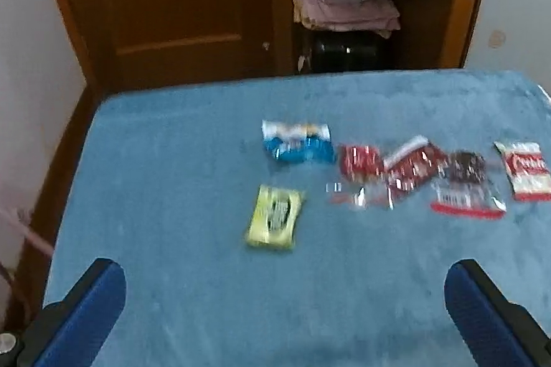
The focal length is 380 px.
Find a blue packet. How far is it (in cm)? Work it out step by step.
Location: (297, 142)
Opposite edges: (262, 141), (333, 145)
Size in the image = √((333 − 262)² + (145 − 141)²) = 71 px
Real size ≈ 7.9 cm
Distance from the camera = focal length × real size / size in the image = 380 × 7.9 / 71 = 42.3 cm
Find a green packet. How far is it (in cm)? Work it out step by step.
Location: (276, 216)
Opposite edges: (252, 213), (295, 223)
Size in the image = √((295 − 252)² + (223 − 213)²) = 44 px
Real size ≈ 4.1 cm
Distance from the camera = focal length × real size / size in the image = 380 × 4.1 / 44 = 35.4 cm
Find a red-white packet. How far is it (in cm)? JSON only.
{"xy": [527, 171], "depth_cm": 37.7}
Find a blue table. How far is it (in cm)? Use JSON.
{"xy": [221, 324], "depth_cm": 29.9}
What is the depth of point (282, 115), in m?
0.465
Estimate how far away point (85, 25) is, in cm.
134.6
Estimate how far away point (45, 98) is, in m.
1.200
